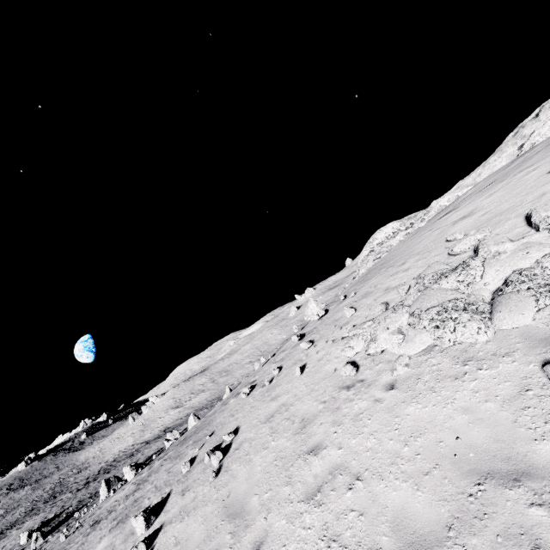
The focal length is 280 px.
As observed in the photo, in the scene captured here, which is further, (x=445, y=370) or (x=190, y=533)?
(x=190, y=533)

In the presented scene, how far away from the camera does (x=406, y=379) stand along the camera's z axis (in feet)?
21.2

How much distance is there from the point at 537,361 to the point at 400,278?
725 cm

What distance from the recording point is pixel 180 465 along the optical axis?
11742mm

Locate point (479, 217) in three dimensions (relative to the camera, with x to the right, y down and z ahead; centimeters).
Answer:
(837, -234, 1128)

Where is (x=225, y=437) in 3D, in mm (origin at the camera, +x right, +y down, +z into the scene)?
(-1804, 5945, 10039)

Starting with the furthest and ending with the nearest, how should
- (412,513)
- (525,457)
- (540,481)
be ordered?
(412,513) > (525,457) > (540,481)

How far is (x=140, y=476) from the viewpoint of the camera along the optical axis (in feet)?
57.5

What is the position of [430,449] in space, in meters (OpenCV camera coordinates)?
(2.67, 3.01, 4.73)

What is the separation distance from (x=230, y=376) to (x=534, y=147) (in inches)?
2473

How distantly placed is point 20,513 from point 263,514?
7754 centimetres

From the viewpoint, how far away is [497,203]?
11203 millimetres

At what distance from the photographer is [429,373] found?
6156 millimetres

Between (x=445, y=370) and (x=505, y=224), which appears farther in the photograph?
(x=505, y=224)

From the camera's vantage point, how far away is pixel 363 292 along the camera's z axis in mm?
13555

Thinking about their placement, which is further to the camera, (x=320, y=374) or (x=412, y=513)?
(x=320, y=374)

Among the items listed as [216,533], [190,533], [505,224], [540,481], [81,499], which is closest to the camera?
[540,481]

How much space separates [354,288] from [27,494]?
91270 millimetres

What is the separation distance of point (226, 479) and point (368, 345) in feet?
18.9

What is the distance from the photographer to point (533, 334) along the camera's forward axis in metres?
5.28

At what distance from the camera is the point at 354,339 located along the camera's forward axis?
916 centimetres

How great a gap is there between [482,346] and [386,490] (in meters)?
3.48

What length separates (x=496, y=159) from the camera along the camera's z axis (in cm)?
1756
